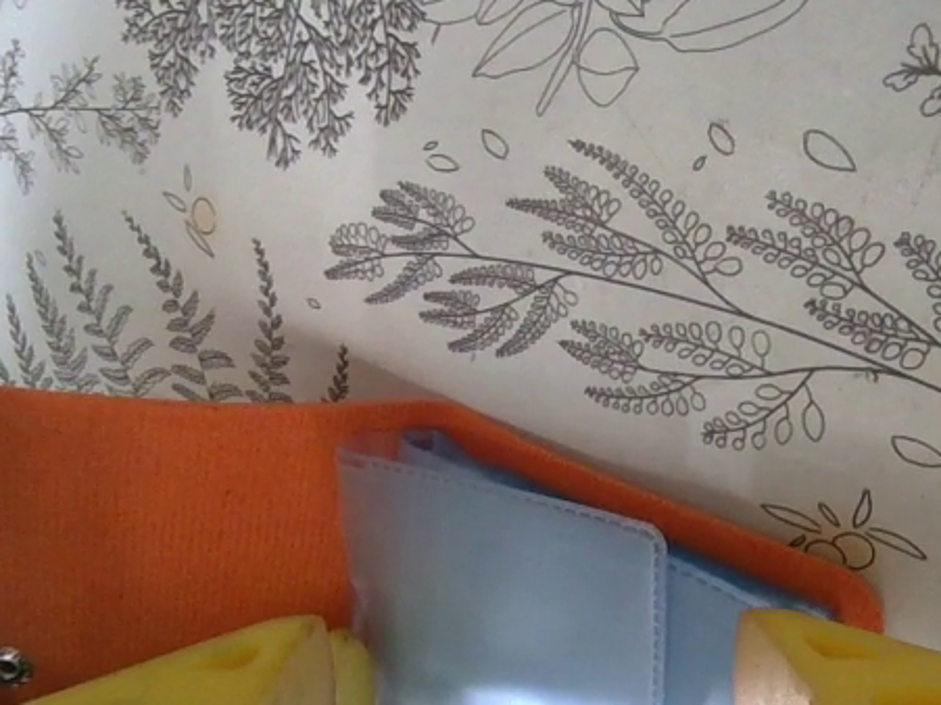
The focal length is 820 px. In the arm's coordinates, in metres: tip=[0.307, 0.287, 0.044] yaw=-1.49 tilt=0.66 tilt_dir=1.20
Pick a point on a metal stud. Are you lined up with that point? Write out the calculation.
Metal stud: pixel (5, 666)
Going straight down, the gripper lands at: (614, 586)
Offset right in the picture ≈ -0.083 m
Offset up in the picture ≈ -0.018 m
Picture right, in the arm's axes = (cos(yaw), sin(yaw)) = (cos(-1.49), sin(-1.49)) = (0.081, -0.997)
Picture up, in the arm's axes = (-sin(yaw), cos(yaw)) = (0.997, 0.081)
Move = offset right × picture right + offset up × picture up = -0.083 × (0.081, -0.997) + (-0.018) × (0.997, 0.081) = (-0.025, 0.081) m
Target = tip + move = (0.307, 0.287) + (-0.025, 0.081) = (0.282, 0.368) m
Distance to move = √((-0.025)² + 0.081²) = 0.085 m
Lined up (within 0.02 m)? 0.085 ≥ 0.02, so no
